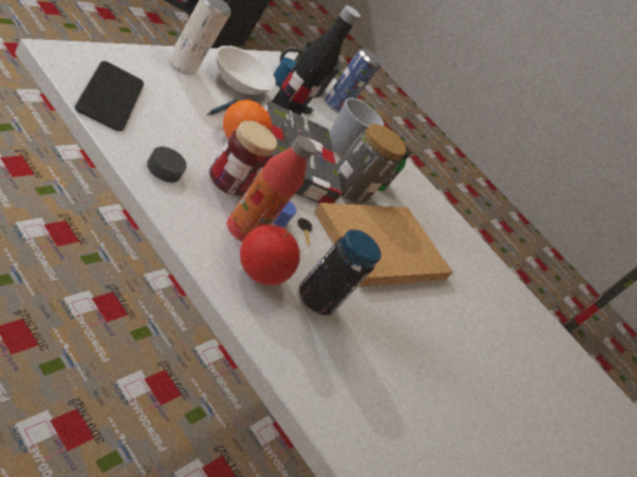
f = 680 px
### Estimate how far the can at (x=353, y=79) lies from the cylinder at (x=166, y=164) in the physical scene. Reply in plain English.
The actual distance between the cylinder at (x=166, y=164) and the can at (x=353, y=79) is close to 54.2 centimeters.

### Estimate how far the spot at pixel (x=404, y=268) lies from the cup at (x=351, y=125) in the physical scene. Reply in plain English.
The actual distance between the cup at (x=351, y=125) and the spot at pixel (x=404, y=268) is close to 29.8 centimeters.

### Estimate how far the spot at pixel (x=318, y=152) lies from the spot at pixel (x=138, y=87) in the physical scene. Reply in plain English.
The actual distance between the spot at pixel (x=138, y=87) and the spot at pixel (x=318, y=152) is close to 31.5 centimeters.

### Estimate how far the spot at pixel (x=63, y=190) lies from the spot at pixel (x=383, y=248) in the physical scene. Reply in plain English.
The actual distance between the spot at pixel (x=383, y=248) and the spot at pixel (x=63, y=190) is close to 99.3 centimeters.

